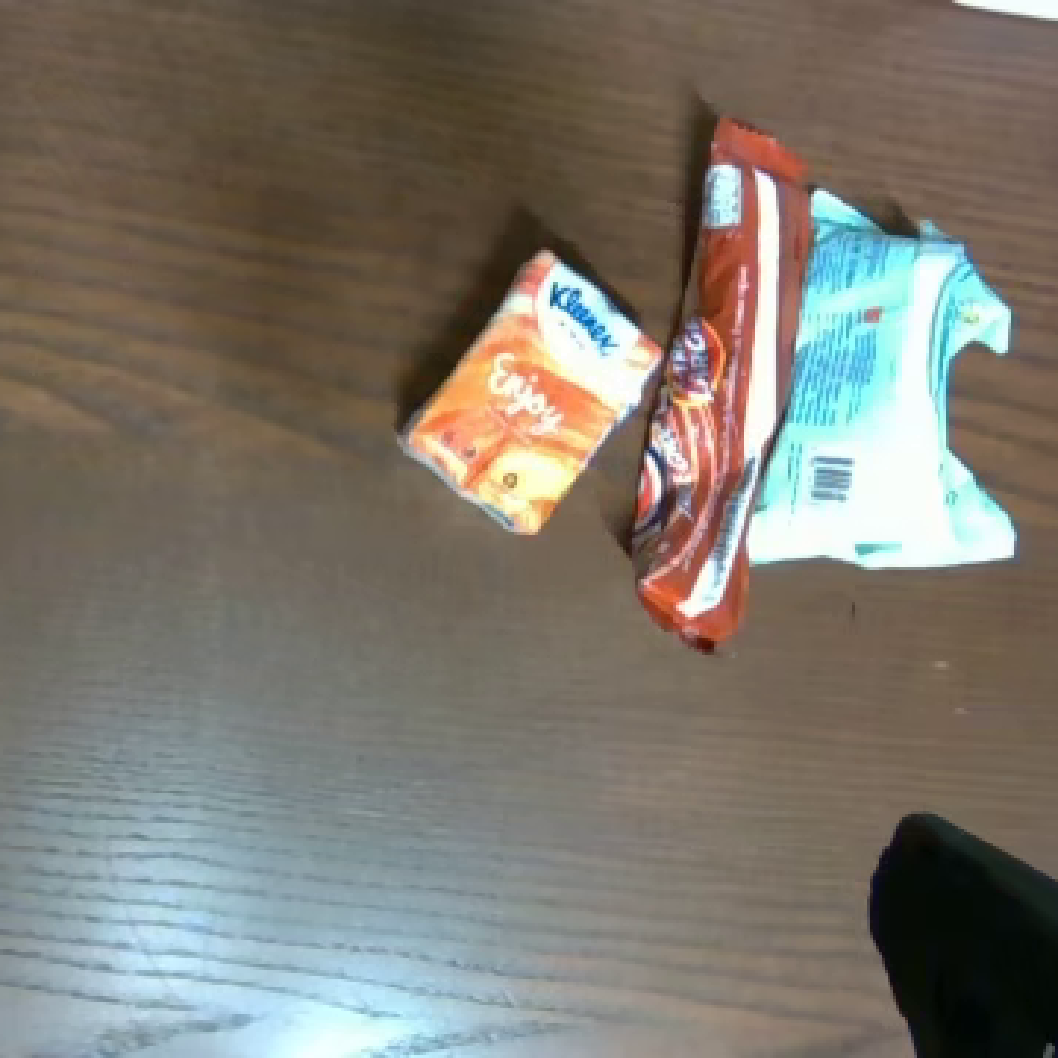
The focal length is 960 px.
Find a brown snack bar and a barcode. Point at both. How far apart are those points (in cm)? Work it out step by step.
Brown snack bar: pixel (733, 351), depth: about 29.7 cm
Barcode: pixel (830, 486), depth: about 29.7 cm
Offset in the image plane: about 5.2 cm
Depth offset = 29.7 - 29.7 = 0.0 cm
Total distance = sqrt(offset in the image plane^2 + depth offset^2) = sqrt(5.2^2 + 0.0^2) = 5.2 cm
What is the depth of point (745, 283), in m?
0.296
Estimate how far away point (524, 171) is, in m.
0.321
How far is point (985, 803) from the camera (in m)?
0.335
